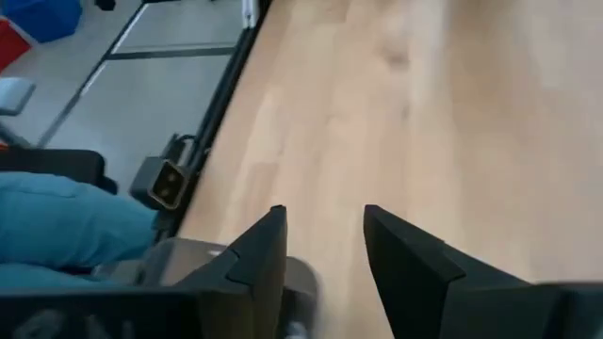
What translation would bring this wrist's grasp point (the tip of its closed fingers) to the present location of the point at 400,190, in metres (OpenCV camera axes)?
(0.088, 0.002, 0.190)

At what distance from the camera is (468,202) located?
27.9 centimetres

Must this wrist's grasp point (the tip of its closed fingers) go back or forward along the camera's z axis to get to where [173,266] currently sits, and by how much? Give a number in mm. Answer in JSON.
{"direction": "forward", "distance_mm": 114}

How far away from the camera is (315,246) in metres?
0.286

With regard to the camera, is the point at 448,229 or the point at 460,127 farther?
the point at 460,127

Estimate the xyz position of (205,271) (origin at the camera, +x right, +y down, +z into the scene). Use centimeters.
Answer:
(-1.9, 2.1, 6.1)

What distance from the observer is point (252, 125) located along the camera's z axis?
390 millimetres

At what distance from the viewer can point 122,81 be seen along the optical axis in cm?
175.0

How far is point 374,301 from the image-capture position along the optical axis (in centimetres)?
25.0

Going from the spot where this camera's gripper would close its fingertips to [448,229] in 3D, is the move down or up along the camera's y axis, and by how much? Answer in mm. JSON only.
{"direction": "down", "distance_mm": 35}

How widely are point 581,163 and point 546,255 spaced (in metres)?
0.103

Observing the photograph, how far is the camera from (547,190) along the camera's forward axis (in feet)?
0.888

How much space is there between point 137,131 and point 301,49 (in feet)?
4.306

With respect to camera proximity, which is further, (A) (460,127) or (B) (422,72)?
(B) (422,72)

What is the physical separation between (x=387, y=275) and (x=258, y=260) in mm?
40

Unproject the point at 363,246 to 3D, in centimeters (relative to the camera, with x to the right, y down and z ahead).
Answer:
(5.7, 7.0, 27.7)

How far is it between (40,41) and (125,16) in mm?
678

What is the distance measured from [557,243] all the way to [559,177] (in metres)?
0.065

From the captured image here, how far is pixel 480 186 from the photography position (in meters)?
0.286

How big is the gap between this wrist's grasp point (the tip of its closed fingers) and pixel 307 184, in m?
0.215

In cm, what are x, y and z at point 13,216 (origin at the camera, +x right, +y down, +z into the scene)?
(-50.2, 8.1, 52.7)

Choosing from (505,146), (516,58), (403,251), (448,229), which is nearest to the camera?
(403,251)

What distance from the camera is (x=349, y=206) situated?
0.301 m

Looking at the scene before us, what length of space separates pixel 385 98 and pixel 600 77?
223mm

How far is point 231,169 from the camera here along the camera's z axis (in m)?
0.357

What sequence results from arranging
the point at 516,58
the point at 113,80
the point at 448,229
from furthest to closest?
the point at 113,80 > the point at 516,58 > the point at 448,229

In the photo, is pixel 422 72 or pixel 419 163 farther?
pixel 422 72
